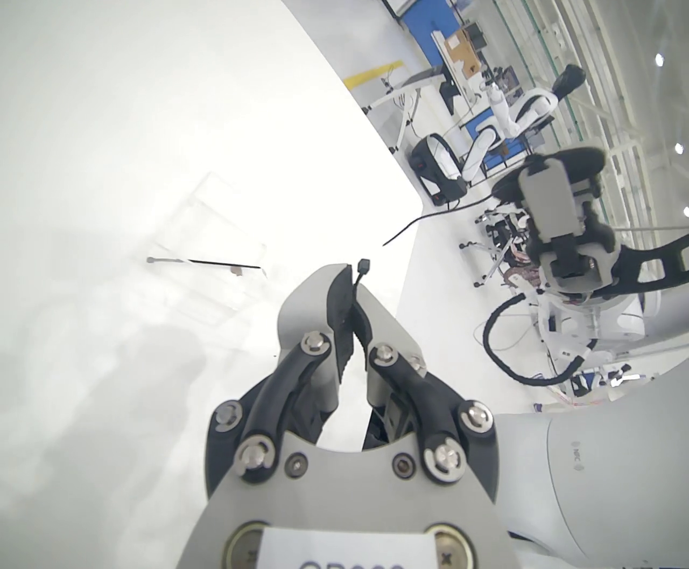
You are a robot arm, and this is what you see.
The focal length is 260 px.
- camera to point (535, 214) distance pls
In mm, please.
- Maybe 148 millimeters.
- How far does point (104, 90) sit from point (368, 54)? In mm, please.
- It's about 3738 millimeters.
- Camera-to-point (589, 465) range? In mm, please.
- It's about 309 millimeters away.
